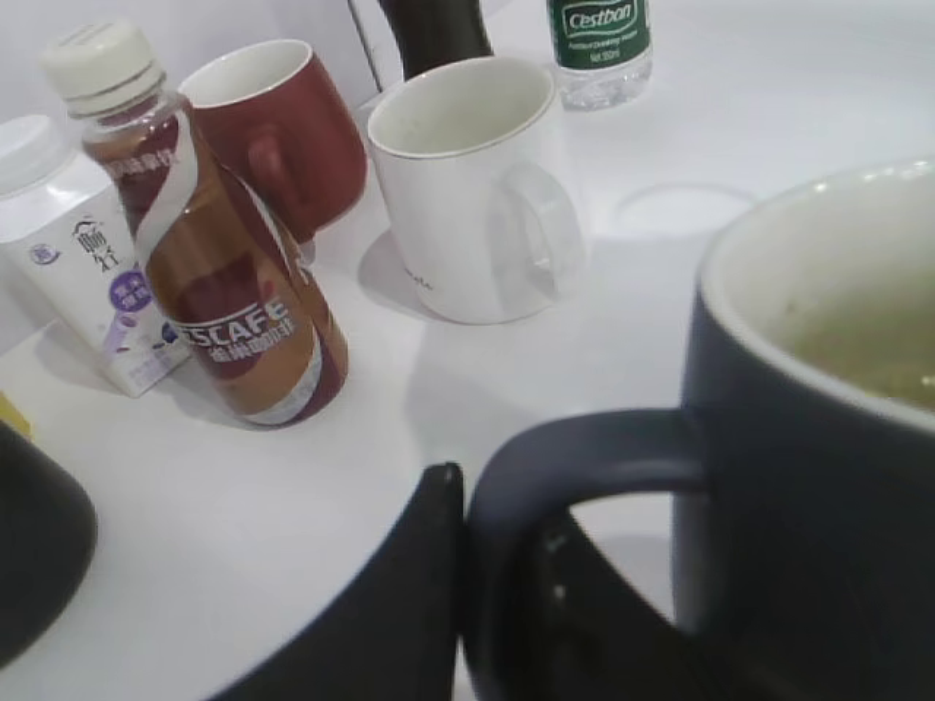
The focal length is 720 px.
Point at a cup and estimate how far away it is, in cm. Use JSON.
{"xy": [820, 484], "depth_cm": 7.8}
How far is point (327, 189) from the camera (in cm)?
40.4
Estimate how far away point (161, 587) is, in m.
0.261
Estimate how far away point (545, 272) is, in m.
0.301
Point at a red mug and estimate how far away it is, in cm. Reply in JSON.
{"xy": [276, 133], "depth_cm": 37.0}
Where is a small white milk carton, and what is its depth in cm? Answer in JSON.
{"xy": [82, 276], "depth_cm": 30.5}
